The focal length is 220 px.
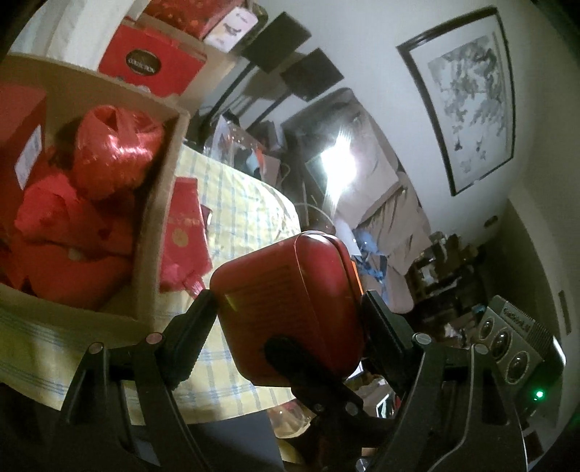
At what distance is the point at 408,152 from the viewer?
1.366 meters

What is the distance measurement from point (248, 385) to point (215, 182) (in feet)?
1.069

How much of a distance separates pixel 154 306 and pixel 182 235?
0.165m

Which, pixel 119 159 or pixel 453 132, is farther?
pixel 453 132

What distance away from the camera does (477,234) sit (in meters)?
2.763

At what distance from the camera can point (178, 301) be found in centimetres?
23.2

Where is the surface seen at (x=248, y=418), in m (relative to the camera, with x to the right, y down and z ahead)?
(-0.050, 0.230, 0.206)

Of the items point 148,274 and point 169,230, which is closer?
point 148,274

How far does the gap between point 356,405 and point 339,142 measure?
3.393 ft

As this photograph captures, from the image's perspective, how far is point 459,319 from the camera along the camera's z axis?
291.6cm

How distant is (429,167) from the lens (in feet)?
4.916

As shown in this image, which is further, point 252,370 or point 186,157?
point 186,157

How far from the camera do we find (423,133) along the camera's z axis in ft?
4.017

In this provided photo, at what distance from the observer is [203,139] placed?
2.241ft

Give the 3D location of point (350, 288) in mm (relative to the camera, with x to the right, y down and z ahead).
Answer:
(30, 27, 104)

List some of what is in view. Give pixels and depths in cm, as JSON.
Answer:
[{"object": "open brown cardboard box", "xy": [152, 232], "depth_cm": 13.5}, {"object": "red box", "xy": [290, 309], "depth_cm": 9.5}, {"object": "yellow-and-blue checked cloth", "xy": [232, 203], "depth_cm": 38.5}]

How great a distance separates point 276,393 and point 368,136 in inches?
44.21

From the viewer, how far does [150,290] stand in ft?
0.382
